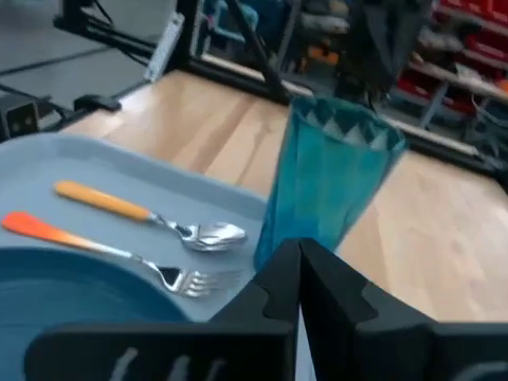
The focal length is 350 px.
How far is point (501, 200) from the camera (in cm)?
62.5
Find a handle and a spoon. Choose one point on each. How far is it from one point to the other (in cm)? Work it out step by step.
Handle: pixel (78, 192), depth ≈ 32.3 cm
Spoon: pixel (215, 236), depth ≈ 31.2 cm
Difference across the image ≈ 13.7 cm
Depth difference = 32.3 - 31.2 = 1.1 cm
Distance = √(difference across the image² + depth difference²) = √(13.7² + 1.1²) = 13.7 cm
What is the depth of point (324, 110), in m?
0.27
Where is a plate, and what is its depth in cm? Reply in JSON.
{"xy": [8, 291], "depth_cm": 22.3}
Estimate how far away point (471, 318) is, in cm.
34.8
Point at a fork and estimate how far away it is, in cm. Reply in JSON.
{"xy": [187, 284], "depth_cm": 28.2}
